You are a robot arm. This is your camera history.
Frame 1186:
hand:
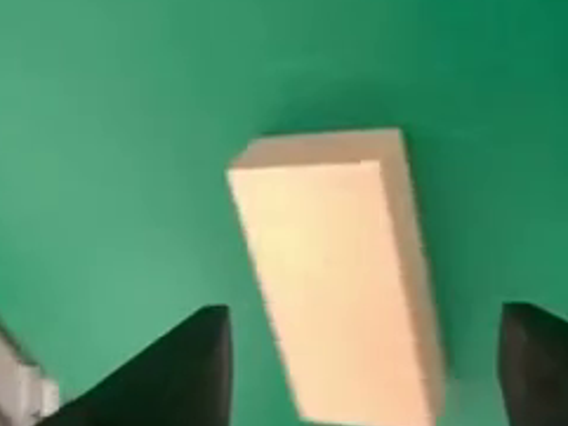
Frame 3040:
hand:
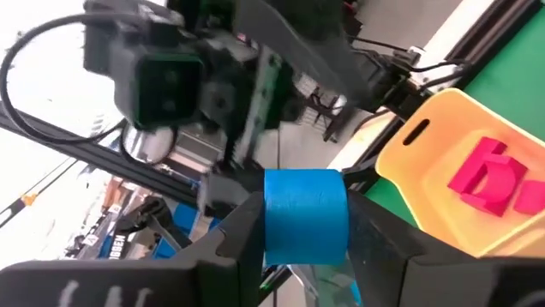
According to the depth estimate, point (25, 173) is 268.2 centimetres from the camera.
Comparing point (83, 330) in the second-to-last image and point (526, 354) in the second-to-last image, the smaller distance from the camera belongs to point (526, 354) in the second-to-last image.
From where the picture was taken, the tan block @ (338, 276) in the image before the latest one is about 14.8 centimetres away.
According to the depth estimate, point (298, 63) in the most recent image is 12.5 centimetres from the camera.
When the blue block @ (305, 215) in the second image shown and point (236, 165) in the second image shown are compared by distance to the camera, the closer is the blue block @ (305, 215) in the second image shown.
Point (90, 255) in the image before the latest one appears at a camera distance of 20.0 centimetres.
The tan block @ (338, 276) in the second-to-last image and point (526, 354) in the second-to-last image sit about 5.9 centimetres from each other.
